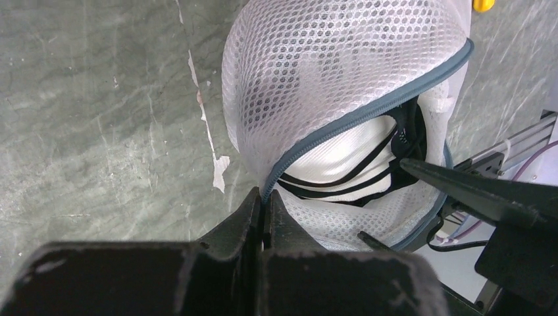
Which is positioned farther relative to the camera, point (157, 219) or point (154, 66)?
point (157, 219)

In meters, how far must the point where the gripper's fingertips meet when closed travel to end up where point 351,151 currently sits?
0.080

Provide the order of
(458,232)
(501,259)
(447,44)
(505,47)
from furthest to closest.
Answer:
1. (458,232)
2. (505,47)
3. (501,259)
4. (447,44)

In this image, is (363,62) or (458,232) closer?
(363,62)

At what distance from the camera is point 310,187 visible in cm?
19.2

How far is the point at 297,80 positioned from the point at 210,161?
0.123 m

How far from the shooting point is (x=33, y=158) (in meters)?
0.169

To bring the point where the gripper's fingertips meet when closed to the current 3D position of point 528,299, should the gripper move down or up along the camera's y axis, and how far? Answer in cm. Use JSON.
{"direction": "down", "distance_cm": 5.7}

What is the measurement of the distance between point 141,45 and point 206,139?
0.251ft

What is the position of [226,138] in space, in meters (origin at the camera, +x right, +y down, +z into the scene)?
(-0.042, -0.017, 0.227)

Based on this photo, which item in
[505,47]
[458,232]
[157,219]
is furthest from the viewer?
[458,232]

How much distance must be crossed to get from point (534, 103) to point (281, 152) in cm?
57.8

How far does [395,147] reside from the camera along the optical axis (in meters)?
0.210

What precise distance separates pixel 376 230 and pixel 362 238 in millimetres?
18

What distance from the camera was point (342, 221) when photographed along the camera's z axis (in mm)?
187

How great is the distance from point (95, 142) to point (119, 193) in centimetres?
4.0

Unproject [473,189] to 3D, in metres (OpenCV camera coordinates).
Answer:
(0.105, 0.016, 0.152)

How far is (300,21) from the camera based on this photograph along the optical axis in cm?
13.5

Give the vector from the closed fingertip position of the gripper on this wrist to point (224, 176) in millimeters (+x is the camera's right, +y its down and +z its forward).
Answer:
(-39, -3, 89)

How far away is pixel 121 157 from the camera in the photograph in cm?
19.3

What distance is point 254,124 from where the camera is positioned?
0.435ft

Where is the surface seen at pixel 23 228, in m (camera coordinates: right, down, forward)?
(-0.163, 0.044, 0.180)

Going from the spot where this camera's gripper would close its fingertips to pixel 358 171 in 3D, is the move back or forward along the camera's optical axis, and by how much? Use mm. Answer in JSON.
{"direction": "forward", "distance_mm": 59}

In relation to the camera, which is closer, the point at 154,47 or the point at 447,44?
the point at 447,44

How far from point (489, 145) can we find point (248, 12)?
1.559 feet

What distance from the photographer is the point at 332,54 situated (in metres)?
0.128

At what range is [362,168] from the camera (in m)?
0.209
